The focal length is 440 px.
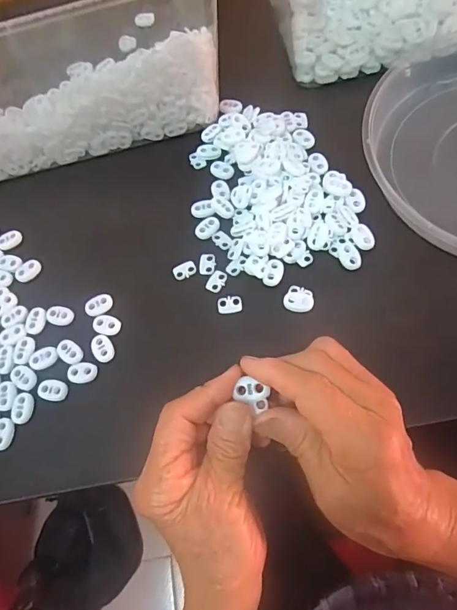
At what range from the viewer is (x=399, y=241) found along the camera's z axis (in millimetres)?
343

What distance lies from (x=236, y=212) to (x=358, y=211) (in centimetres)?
10.1

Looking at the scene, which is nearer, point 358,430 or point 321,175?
point 358,430

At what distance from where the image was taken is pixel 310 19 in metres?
0.433

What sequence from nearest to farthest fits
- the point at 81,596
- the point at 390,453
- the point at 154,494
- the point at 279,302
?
1. the point at 390,453
2. the point at 154,494
3. the point at 279,302
4. the point at 81,596

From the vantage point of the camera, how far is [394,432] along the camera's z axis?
0.685ft

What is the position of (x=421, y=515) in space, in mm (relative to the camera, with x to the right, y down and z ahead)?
(97, 105, 220)

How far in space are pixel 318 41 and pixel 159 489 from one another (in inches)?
16.61

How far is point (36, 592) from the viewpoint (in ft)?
2.985

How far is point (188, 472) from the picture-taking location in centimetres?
23.2

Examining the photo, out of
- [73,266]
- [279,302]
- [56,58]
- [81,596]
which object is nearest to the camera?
[279,302]

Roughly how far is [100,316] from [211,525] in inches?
7.34

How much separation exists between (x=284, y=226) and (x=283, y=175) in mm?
53

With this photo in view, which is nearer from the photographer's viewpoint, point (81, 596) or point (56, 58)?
point (56, 58)

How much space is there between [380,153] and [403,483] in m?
0.282

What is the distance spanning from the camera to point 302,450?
0.236m

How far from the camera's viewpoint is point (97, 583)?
36.30 inches

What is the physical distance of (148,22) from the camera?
0.510m

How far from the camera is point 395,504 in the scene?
8.22 inches

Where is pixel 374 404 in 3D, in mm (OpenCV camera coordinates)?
(74, 50, 222)

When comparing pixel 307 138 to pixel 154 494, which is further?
pixel 307 138

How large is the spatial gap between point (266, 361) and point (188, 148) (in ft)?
0.836

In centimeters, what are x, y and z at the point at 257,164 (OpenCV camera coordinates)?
(2.5, -12.2, 38.1)
